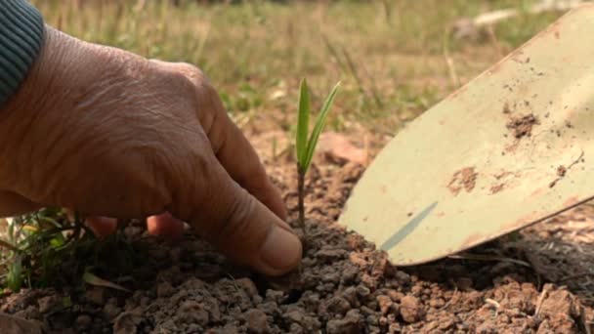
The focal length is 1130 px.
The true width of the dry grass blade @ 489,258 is 0.1 inches.
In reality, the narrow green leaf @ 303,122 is 0.2 inches wide.
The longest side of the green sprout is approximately 2.8 inches.
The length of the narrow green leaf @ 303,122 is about 1.6 inches.
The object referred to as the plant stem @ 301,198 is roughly 1.3 inches long.
